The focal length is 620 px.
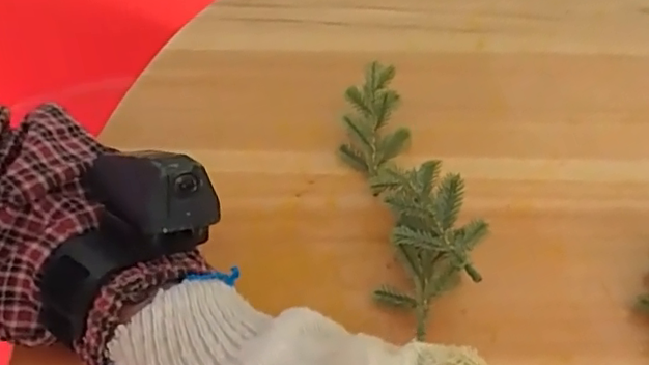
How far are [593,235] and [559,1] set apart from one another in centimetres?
26.2

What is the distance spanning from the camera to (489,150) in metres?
0.398

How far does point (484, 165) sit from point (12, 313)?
0.269m

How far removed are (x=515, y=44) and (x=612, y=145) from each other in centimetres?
12.5

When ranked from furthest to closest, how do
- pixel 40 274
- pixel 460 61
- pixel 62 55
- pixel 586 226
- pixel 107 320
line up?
pixel 62 55, pixel 460 61, pixel 586 226, pixel 40 274, pixel 107 320

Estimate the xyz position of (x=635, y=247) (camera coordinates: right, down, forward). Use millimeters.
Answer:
(169, 35, 339)

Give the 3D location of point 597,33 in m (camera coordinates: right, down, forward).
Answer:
(0.216, -0.118, 0.494)

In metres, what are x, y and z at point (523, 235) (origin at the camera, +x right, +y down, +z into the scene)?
(0.110, 0.030, 0.344)

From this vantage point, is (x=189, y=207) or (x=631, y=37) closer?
(x=189, y=207)

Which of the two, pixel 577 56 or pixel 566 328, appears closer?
pixel 566 328

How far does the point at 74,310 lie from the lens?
0.248 m

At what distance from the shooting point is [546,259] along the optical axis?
1.094 feet

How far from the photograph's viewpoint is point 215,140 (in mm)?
400

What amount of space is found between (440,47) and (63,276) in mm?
336

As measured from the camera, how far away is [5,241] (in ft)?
0.908

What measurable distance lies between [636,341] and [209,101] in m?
0.298

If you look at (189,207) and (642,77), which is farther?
(642,77)

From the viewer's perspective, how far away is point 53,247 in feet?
0.875

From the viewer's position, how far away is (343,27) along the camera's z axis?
507mm

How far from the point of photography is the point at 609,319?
1.006 feet

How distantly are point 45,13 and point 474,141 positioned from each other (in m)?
0.709

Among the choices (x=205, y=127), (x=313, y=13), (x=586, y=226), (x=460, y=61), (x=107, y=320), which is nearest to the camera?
(x=107, y=320)

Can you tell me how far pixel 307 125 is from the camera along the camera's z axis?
412 mm
